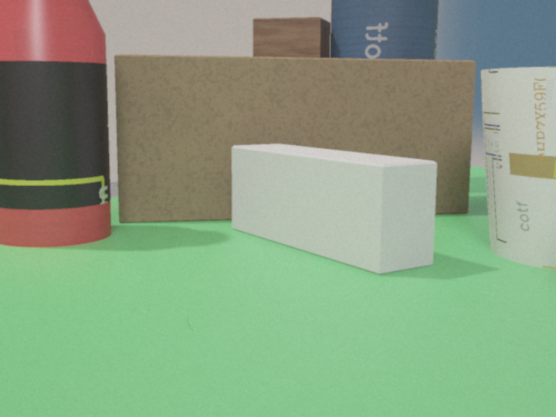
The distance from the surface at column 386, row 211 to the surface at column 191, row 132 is 12.7 cm.
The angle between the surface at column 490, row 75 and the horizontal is 86°.
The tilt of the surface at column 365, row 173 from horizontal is 90°.
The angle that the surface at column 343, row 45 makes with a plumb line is 0°.
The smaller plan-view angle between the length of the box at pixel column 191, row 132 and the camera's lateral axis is 11°.
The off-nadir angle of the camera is 81°.
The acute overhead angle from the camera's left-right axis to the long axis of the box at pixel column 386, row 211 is 56°.
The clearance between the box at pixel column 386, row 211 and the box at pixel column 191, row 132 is 1.3 cm.
